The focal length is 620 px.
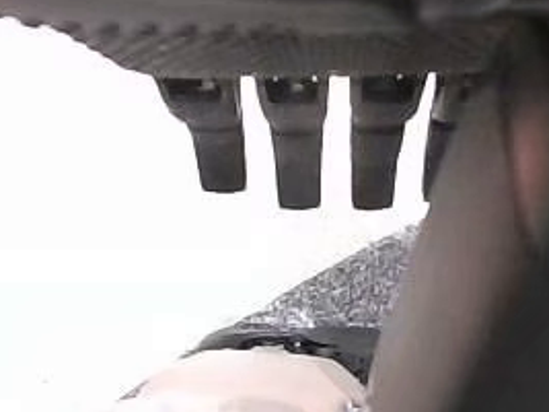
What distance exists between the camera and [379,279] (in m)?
0.518

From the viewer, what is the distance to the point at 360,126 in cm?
17.3

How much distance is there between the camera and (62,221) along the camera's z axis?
0.551 metres

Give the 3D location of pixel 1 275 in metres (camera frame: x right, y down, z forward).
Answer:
(-0.221, 0.058, 0.542)

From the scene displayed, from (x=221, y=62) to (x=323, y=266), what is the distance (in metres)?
0.445

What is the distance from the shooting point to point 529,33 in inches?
2.58

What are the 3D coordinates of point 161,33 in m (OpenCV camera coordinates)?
(-0.014, -0.021, 0.082)

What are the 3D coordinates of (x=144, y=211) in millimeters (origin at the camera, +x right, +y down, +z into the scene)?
(-107, 6, 548)

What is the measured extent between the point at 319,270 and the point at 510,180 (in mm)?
468

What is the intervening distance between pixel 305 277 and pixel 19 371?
0.784 ft

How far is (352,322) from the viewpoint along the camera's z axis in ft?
1.666

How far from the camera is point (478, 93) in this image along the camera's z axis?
0.075m

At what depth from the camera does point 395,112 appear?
16.1 centimetres

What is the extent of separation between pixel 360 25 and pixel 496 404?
0.044 m

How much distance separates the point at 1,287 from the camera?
54.0 centimetres

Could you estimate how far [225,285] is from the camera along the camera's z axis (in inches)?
20.83
